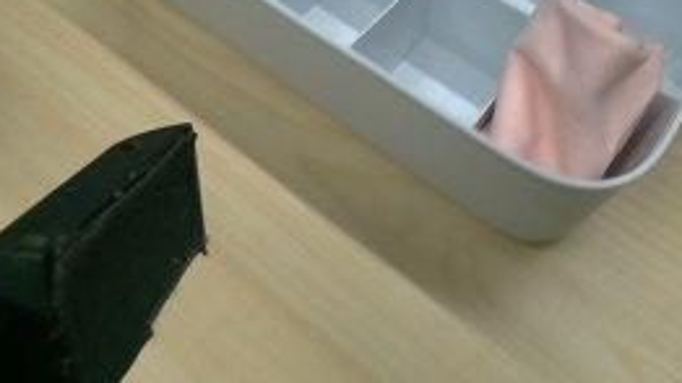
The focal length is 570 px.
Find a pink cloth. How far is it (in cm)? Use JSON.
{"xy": [581, 74], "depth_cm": 20.9}
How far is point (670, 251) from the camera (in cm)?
25.9
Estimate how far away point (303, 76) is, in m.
0.26
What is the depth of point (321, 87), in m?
0.26
